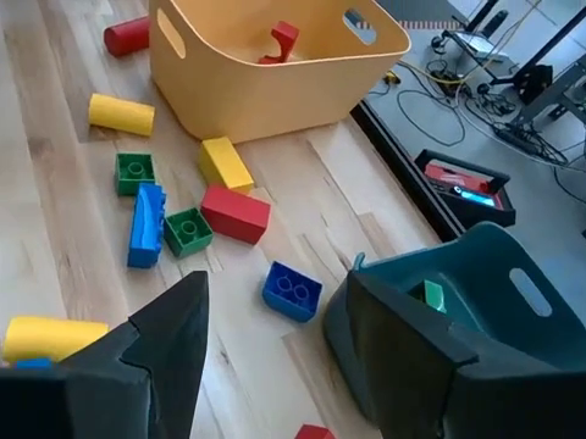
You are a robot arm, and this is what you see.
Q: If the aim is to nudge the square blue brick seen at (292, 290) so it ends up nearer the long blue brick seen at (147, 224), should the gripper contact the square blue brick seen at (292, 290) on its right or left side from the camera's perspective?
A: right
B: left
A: A
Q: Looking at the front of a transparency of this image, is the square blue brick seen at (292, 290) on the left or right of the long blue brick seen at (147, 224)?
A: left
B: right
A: B
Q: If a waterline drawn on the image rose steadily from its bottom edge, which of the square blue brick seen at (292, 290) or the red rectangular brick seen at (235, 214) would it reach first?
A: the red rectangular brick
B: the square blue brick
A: B
